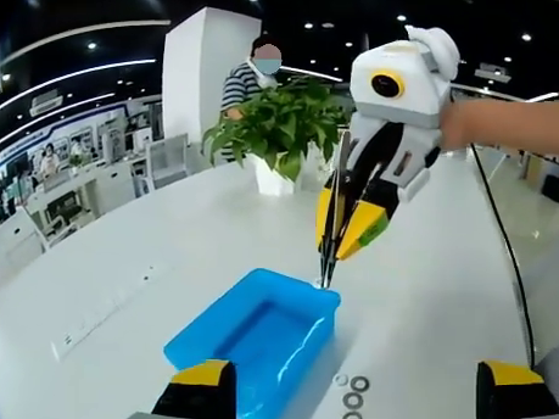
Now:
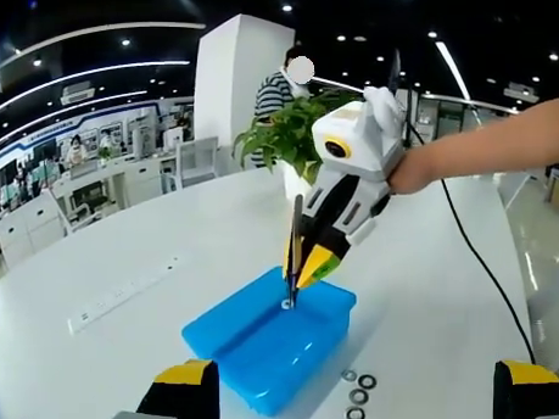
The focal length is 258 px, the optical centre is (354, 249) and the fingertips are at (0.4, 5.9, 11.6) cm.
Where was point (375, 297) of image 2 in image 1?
[361, 295]
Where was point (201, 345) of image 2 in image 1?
[183, 361]
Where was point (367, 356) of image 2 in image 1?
[357, 357]
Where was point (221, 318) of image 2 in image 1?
[202, 330]
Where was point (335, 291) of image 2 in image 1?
[318, 292]
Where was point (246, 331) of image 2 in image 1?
[229, 342]
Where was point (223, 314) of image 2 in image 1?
[204, 326]
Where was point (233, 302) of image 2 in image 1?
[213, 312]
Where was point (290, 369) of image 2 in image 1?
[280, 378]
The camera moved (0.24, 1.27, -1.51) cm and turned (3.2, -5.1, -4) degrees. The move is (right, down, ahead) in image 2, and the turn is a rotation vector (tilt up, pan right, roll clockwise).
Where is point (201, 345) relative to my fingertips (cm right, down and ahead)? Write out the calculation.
Match in image 1: (183, 361)
Lens distortion: too large to triangulate
Depth by eye ~ 23.0 cm
Right of the camera ~ -16.7 cm
Down from the camera ~ 10.4 cm
Offset = (right, down, depth) - fingertips = (-16.7, 10.4, 23.0) - (0.4, 5.9, 11.6) = (-17.1, 4.5, 11.4) cm
Would the fingertips close on that exact spot? no
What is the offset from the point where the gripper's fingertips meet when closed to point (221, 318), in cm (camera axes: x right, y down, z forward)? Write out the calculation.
Match in image 1: (202, 330)
Lens distortion: too large to triangulate
Depth by eye ~ 25.6 cm
Right of the camera ~ -15.1 cm
Down from the camera ~ 7.8 cm
Offset = (right, down, depth) - fingertips = (-15.1, 7.8, 25.6) - (0.4, 5.9, 11.6) = (-15.5, 1.9, 14.0) cm
Would the fingertips close on that exact spot? no
